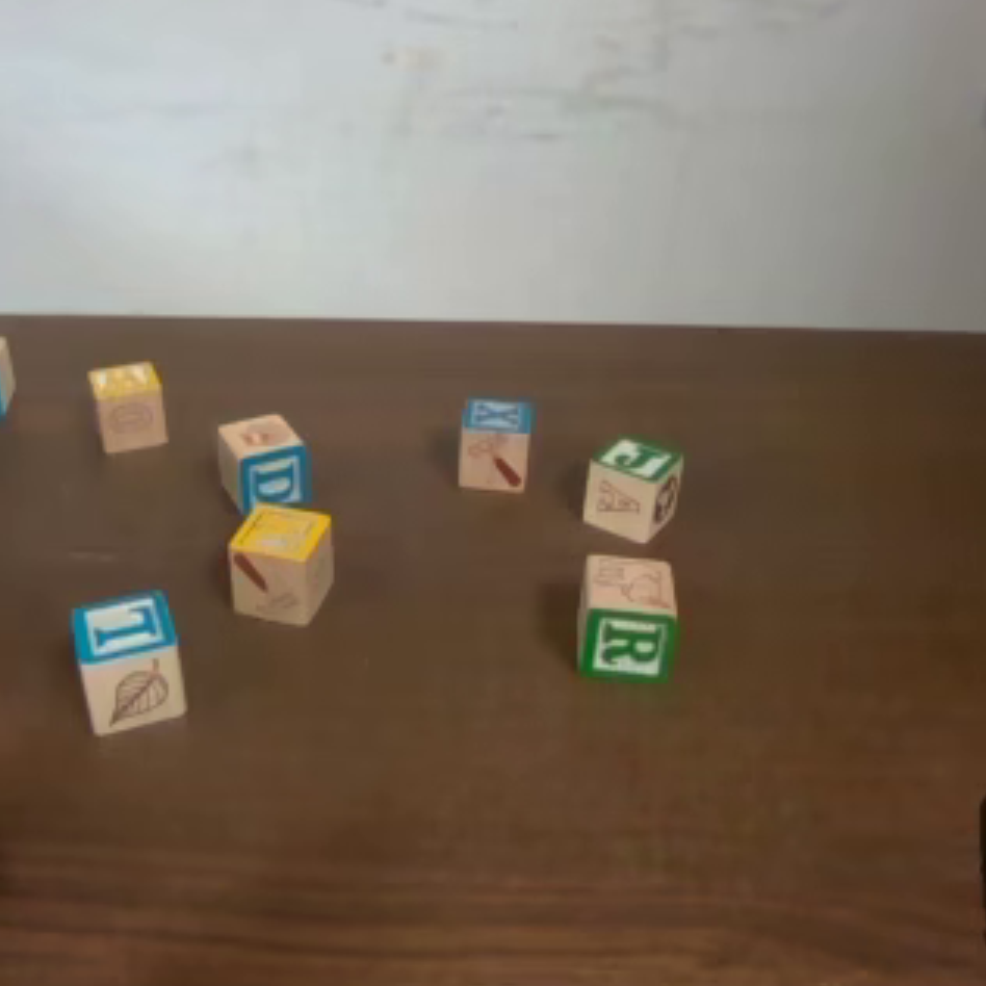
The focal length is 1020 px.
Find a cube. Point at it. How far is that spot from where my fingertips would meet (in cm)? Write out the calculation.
Where the fingertips would meet: pixel (406, 815), depth ≈ 9.5 cm
Cube: pixel (123, 631), depth ≈ 32.3 cm
Ahead = object depth - fingertip depth = 32.3 - 9.5 = 22.8 cm
Right of the fingertips ≈ -9.1 cm
Down from the fingertips ≈ 2.5 cm
Straight-line distance = √(ahead² + right² + down²) = √(22.8² + (-9.1)² + 2.5²) = 24.7 cm
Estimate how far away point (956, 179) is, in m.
0.588
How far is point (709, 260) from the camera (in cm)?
61.4
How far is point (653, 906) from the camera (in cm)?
27.6
